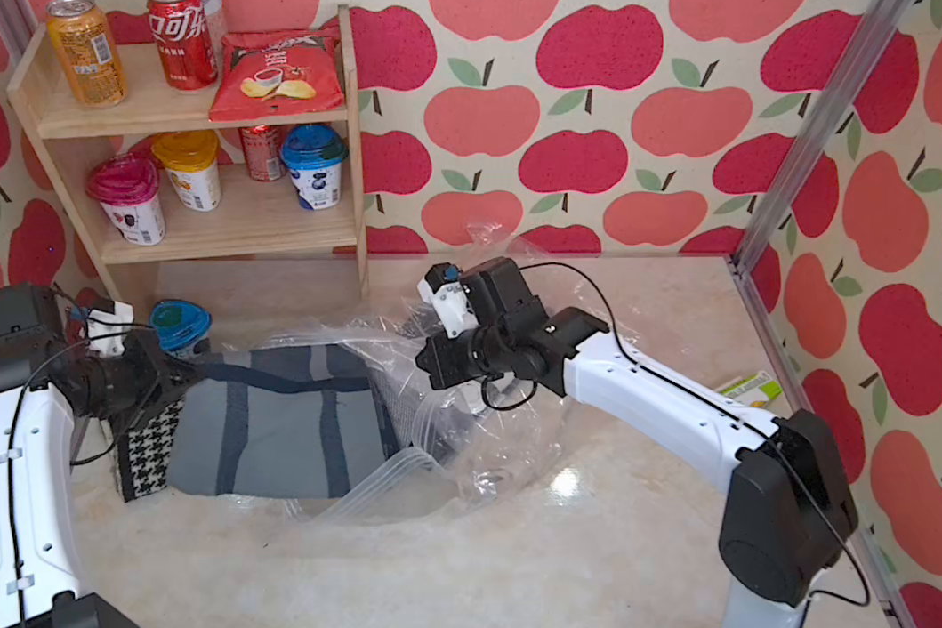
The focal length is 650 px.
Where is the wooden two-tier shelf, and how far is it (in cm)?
(149, 177), 89.8 cm
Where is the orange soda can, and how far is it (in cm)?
(87, 45), 73.4 cm
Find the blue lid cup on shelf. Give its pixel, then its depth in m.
(314, 154), 0.939 m
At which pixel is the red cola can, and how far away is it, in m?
(176, 12), 0.749 m
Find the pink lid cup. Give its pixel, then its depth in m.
(128, 187), 0.877 m
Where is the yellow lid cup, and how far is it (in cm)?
(190, 159), 92.7 cm
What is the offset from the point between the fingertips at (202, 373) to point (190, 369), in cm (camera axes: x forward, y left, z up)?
-1.6, 0.8, 0.5
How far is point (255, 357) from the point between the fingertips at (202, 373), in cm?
7.2
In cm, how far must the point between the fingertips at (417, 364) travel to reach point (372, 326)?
8.0
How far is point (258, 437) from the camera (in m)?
0.778
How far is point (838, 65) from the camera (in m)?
0.967
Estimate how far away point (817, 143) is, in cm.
104.1
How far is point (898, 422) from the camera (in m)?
0.889
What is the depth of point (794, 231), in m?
1.123
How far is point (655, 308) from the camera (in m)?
1.169
